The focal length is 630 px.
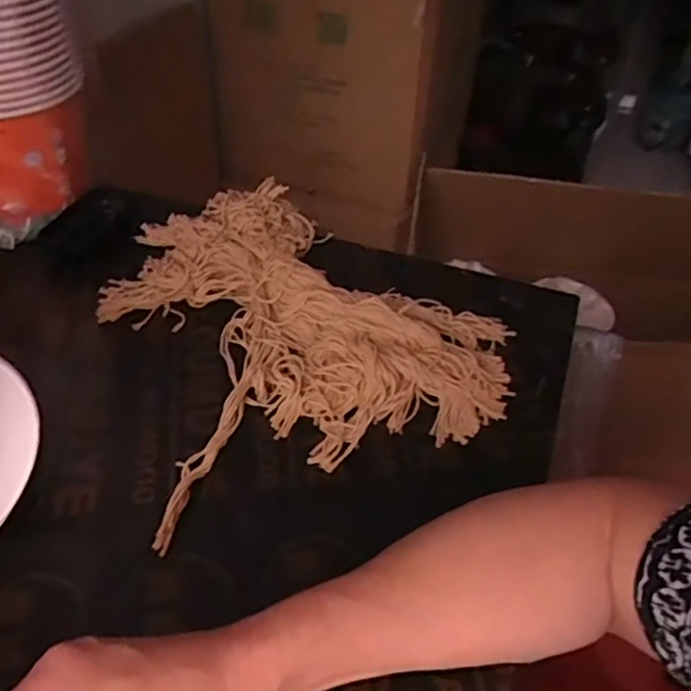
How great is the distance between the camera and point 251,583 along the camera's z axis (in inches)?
14.58

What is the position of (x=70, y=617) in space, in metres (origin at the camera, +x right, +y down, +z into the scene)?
(-0.153, 0.151, 0.347)

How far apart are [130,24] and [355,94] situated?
19.50 inches

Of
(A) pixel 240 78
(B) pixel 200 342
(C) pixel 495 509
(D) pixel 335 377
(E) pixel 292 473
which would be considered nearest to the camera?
(C) pixel 495 509

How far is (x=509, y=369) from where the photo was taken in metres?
0.51

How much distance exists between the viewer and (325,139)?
1.39 meters

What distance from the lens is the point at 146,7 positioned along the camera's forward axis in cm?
129.5

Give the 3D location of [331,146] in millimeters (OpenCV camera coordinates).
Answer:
(-32, -444, 1397)

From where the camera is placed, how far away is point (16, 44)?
51.3 cm

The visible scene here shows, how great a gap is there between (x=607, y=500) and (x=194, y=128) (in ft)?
4.44

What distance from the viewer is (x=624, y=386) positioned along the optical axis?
76.9 centimetres

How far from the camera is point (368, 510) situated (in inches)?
16.31

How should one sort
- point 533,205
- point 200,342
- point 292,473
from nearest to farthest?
point 292,473 < point 200,342 < point 533,205

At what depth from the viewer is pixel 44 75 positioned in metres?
0.54

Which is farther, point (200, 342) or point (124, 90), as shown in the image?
point (124, 90)

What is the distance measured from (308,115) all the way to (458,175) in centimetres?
45.2

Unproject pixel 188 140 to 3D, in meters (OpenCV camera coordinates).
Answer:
(-0.368, -0.482, 1.471)

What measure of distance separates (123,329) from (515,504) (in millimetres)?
360

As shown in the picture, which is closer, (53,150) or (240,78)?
(53,150)

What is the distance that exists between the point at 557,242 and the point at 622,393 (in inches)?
17.32

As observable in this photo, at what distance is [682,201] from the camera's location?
3.345ft

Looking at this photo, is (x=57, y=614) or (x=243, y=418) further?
(x=243, y=418)

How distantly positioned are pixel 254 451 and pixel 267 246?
22.0cm
